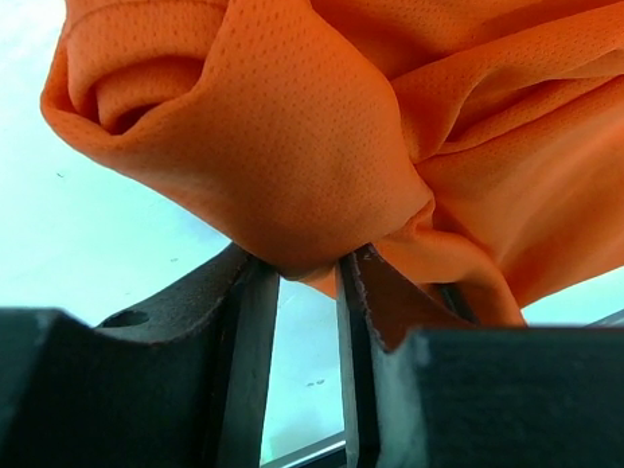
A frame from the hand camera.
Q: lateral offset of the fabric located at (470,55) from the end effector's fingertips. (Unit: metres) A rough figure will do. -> right by 0.04 metres
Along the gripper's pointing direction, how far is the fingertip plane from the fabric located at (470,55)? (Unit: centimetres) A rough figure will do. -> 2 centimetres
